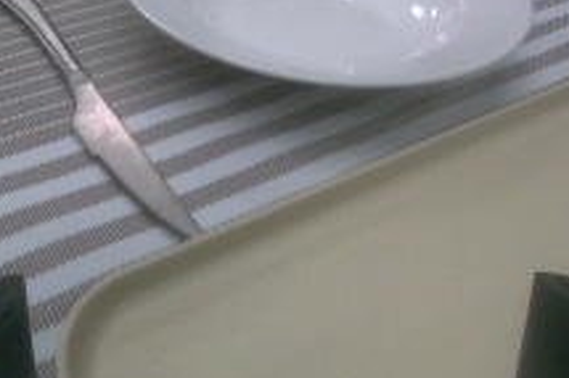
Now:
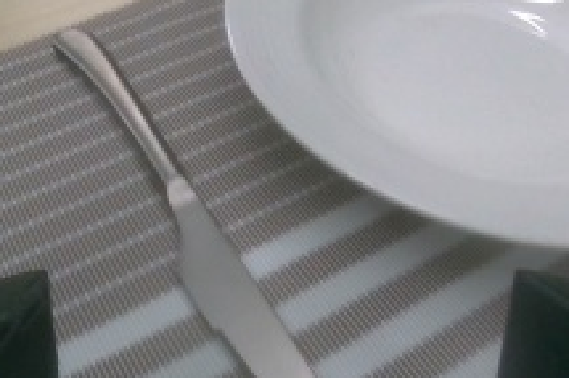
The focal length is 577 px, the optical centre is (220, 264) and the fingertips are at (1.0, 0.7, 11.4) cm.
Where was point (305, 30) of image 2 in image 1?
out of view
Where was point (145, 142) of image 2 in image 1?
[55, 52]
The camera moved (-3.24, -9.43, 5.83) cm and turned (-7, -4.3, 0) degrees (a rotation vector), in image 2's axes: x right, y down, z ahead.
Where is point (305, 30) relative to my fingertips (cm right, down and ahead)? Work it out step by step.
In image 1: out of view, so can't triangulate
Estimated depth ≈ 22.0 cm
Right of the camera = (x − centre x) × depth / focal length = (305 − 220) × 22.0 / 577 = 3.2 cm
Down from the camera = (y − centre y) × depth / focal length = (30 − 264) × 22.0 / 577 = -8.9 cm
Offset = (right, down, depth) − fingertips = (3.2, -8.9, 22.0) − (1.0, 0.7, 11.4) = (2.2, -9.6, 10.6) cm
If I closed now, would that point be between the fingertips? no
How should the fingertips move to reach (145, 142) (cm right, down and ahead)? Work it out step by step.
In image 1: (55, 52)
Lens distortion: small
With the camera's turn undone = (55, 52) rotated by (7, 4.3, 0) degrees = (93, -27)
Shift in y = -27 − 142 = -169 px
Pixels from centre = -27 − 264 = -291 px
Depth = (focal length × move down − pixels from centre × move ahead) / shift = (577 × (-9.43) − (-291) × 5.83) / (-169) = (-5441.11 − (-1696.53)) / (-169) = -3744.58 / (-169) = 22.2 cm
Right of the camera = (x − centre x) × depth / focal length = (145 − 220) × 22.2 / 577 = -2.9 cm
Down from the camera = (y − centre y) × depth / focal length = (142 − 264) × 22.2 / 577 = -4.7 cm
Offset = (right, down, depth) − fingertips = (-2.9, -4.7, 22.2) − (1.0, 0.7, 11.4) = (-3.9, -5.4, 10.8) cm
If I closed now, would that point be between the fingertips? no
